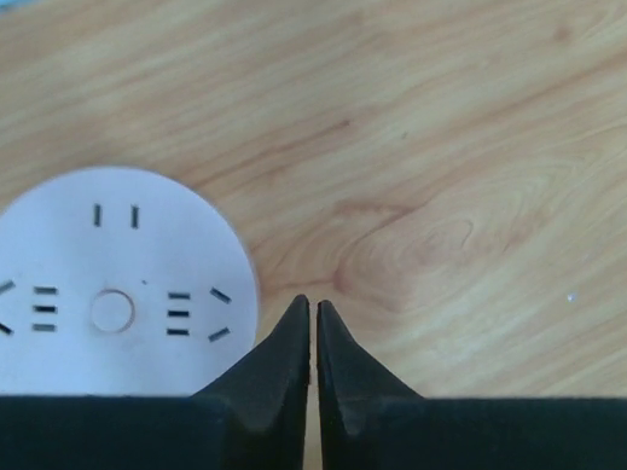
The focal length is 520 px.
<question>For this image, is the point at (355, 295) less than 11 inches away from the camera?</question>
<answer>Yes.</answer>
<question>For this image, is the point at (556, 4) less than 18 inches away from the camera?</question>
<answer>Yes.</answer>
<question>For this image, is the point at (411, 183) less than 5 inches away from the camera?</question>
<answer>No.</answer>
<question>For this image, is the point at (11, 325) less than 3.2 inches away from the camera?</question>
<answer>No.</answer>
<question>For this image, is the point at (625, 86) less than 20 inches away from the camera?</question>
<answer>Yes.</answer>
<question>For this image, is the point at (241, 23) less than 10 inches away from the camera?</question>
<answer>Yes.</answer>
